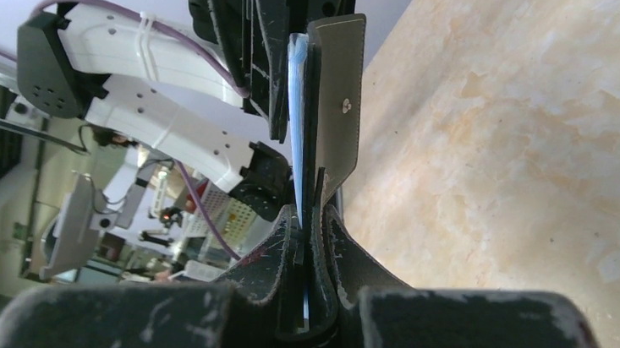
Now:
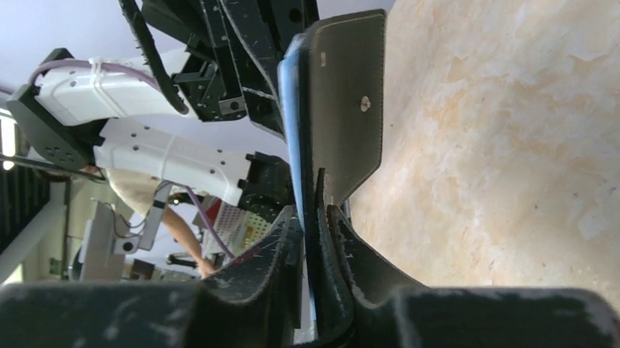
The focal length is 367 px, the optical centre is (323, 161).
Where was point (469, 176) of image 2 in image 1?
[478, 197]
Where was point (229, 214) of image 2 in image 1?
[213, 199]
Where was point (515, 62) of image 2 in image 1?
[539, 88]
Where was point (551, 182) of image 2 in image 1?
[569, 218]
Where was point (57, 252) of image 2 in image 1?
[23, 216]
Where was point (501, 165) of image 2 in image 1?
[515, 191]
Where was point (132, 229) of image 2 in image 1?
[110, 205]
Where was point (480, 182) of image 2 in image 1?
[490, 206]
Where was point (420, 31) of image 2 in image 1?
[435, 40]
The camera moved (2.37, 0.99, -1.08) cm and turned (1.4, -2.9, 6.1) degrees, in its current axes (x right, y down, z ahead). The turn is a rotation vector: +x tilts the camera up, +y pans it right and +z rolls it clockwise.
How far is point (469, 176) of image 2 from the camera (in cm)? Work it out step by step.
In image 1: (478, 197)
Lens distortion: small
Without the rotation = (478, 197) rotated by (-1.4, 2.9, -6.1) degrees = (504, 189)
Disparity in x = 504 − 469 = 35 px
Pixels from centre = 504 − 323 = 181 px
Depth = (focal length × move right − pixels from centre × move ahead) / disparity = (367 × 2.37 − 181 × (-1.08)) / 35 = (869.79 − (-195.48)) / 35 = 1065.27 / 35 = 30.4 cm
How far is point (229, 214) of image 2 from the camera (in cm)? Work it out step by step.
In image 1: (213, 199)
Lens distortion: small
Without the rotation = (213, 199) rotated by (-1.4, 2.9, -6.1) degrees = (238, 218)
Disparity in x = 238 − 229 = 9 px, too small to triangulate
Depth ≈ 96.4 cm
